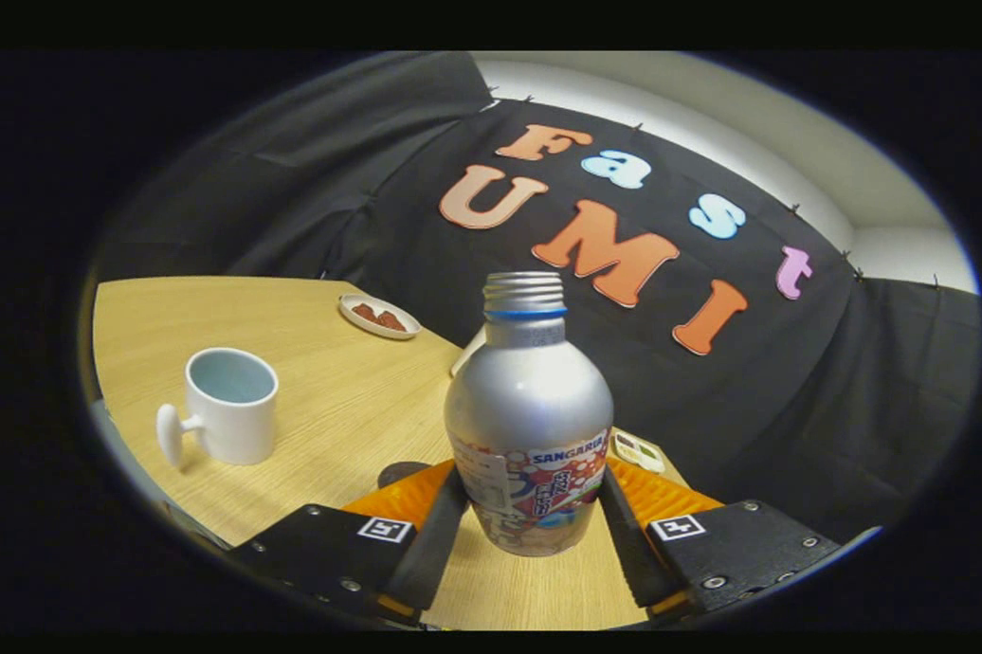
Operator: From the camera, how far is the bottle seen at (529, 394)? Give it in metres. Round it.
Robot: 0.10
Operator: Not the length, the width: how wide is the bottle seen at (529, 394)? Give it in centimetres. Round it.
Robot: 6
